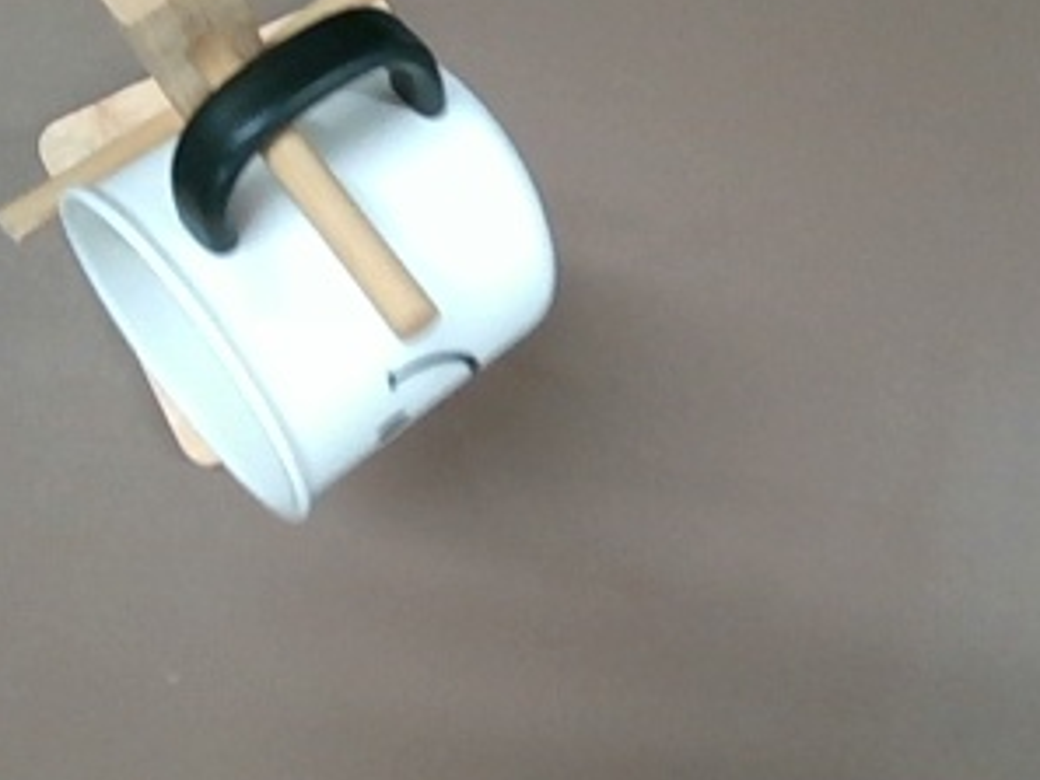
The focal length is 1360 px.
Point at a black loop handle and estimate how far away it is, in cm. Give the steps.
Pixel: (299, 71)
Edge pixels: (177, 195), (418, 38)
Size in pixels = √((418 - 177)² + (195 - 38)²) = 288 px
Physical size ≈ 5.8 cm
Distance = focal length × physical size / size in pixels = 1360 × 5.8 / 288 = 27.4 cm
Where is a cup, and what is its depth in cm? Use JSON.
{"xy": [229, 299], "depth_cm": 28.7}
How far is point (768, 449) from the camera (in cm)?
60.3
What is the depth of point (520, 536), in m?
0.591
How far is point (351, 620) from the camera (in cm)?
58.3
